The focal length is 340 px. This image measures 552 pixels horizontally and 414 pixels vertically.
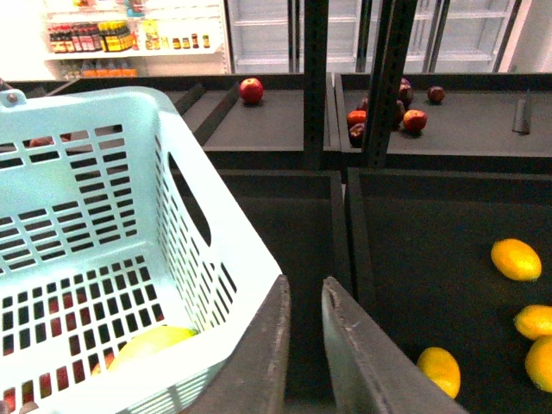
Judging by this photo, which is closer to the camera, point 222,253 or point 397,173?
point 222,253

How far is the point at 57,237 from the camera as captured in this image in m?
0.356

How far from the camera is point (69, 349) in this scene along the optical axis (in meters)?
0.339

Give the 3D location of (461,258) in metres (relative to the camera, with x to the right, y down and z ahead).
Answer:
(0.367, 0.094, 0.678)

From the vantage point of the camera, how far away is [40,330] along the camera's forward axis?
1.160 feet

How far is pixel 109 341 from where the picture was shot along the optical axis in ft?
1.124

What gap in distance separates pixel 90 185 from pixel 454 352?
54.8cm

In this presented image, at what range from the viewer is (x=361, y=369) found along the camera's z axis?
6.6 cm

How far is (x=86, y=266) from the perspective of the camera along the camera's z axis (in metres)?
0.390

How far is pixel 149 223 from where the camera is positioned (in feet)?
1.296

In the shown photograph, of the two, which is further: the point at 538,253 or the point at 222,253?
the point at 538,253

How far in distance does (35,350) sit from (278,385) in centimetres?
37.8

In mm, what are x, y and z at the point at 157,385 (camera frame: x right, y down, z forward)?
(-47, 69, 135)

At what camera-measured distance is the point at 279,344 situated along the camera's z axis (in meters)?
0.071

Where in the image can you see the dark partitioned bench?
(415, 258)

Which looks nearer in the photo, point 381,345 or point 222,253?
point 381,345

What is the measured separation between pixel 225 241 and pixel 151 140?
17.6cm

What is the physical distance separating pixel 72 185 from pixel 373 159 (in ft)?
2.191
